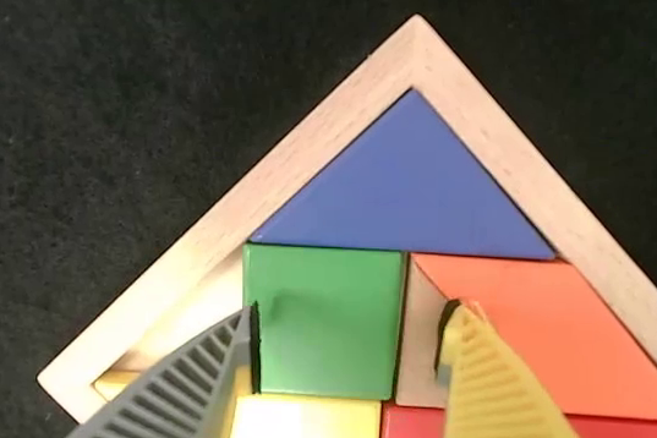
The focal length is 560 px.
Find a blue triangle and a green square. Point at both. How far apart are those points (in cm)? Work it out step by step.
Blue triangle: pixel (405, 189), depth ≈ 11.7 cm
Green square: pixel (329, 302), depth ≈ 12.3 cm
Offset across the image ≈ 2.9 cm
Depth offset = 12.3 − 11.7 = 0.6 cm
Straight-line distance = √(offset across the image² + depth offset²) = √(2.9² + 0.6²) = 3.0 cm
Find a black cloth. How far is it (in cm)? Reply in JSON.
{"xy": [98, 93], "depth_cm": 12.1}
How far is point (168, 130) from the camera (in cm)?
12.2
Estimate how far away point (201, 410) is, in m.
0.10
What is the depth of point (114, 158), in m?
0.12
